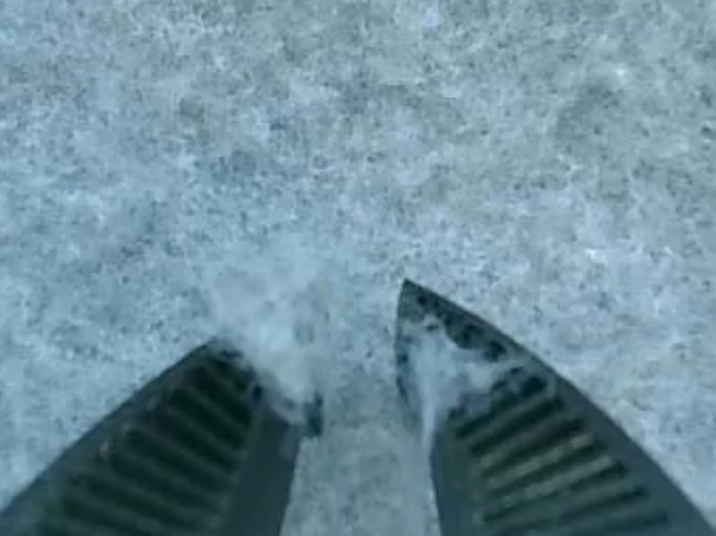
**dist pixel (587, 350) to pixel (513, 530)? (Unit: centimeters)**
4.7 centimeters

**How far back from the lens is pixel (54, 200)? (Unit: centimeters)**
13.7 centimeters

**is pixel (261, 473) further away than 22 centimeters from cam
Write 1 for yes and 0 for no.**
0

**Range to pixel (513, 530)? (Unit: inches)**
3.6 inches

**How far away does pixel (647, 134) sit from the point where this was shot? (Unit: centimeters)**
13.1 centimeters

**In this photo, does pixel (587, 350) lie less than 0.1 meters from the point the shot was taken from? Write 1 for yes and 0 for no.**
0

